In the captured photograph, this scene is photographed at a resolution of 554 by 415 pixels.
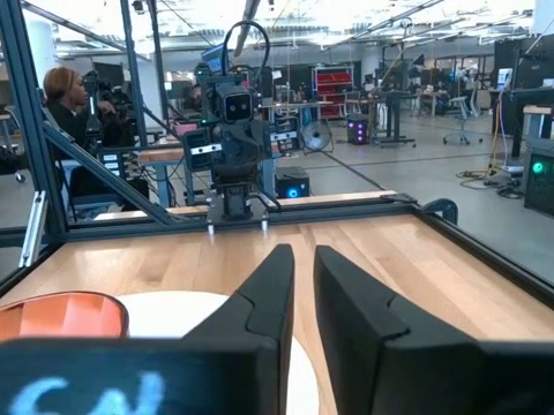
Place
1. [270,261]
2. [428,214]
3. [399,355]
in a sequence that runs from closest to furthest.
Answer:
[399,355] → [270,261] → [428,214]

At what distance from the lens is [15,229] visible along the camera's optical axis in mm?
774

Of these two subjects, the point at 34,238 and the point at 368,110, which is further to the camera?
the point at 368,110

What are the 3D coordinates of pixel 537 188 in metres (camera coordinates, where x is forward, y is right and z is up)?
(3.240, 2.224, 0.162)

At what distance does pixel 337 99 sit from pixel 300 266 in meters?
4.78

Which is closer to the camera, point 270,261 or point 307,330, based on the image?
point 270,261

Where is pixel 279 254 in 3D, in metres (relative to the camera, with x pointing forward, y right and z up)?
(0.099, 0.001, -0.012)

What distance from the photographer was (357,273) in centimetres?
8.6

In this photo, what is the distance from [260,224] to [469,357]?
737mm

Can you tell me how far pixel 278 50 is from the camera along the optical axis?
189.94 inches

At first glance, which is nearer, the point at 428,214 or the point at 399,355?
the point at 399,355

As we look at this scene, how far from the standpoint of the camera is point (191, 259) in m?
0.65

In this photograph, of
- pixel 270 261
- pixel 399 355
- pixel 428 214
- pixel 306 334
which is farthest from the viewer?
pixel 428 214

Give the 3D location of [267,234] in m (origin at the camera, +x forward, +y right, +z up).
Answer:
(0.742, -0.020, -0.053)

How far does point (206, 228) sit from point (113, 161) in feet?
4.97

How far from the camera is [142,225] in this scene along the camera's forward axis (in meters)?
0.78

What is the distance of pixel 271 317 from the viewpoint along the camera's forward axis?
2.58 inches

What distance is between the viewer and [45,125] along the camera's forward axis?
69.7 centimetres

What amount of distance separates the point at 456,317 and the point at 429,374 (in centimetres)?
44.3

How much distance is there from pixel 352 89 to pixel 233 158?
15.784 ft

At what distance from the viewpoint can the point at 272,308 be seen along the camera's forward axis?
0.07 m

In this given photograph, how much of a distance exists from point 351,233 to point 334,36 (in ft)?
15.62

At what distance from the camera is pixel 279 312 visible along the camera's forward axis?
0.221 ft
